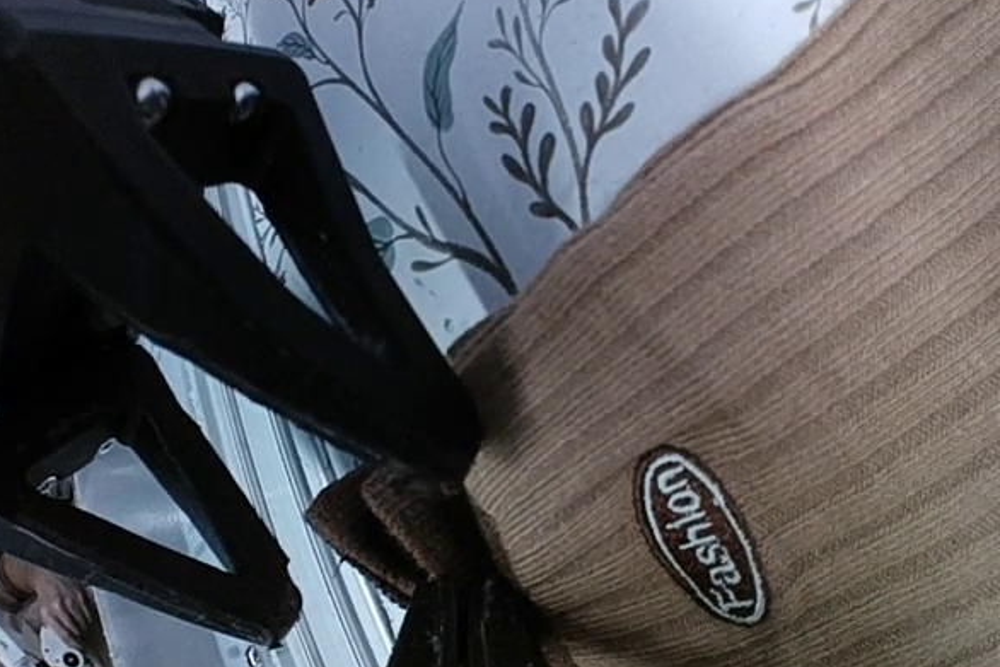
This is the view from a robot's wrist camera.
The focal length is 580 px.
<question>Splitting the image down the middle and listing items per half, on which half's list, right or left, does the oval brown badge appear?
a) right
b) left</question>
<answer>a)</answer>
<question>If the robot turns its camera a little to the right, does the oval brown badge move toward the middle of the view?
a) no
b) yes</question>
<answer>b)</answer>
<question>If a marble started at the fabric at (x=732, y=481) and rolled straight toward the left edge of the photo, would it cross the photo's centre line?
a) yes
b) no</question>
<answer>a)</answer>
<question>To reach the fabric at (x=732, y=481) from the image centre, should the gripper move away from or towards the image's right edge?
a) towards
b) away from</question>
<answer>a)</answer>
